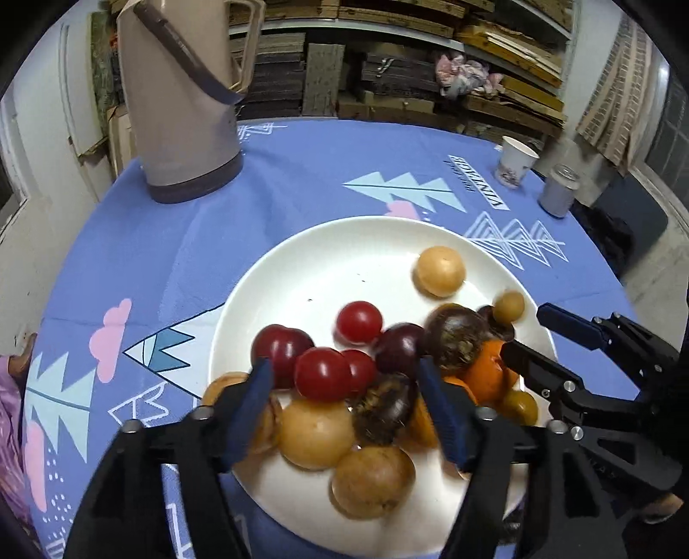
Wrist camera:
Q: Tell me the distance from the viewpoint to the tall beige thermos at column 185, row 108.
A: 204 millimeters
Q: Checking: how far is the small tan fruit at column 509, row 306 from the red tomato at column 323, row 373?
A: 139 millimeters
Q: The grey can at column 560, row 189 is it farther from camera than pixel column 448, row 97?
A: nope
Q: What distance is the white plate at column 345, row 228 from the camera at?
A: 222 millimeters
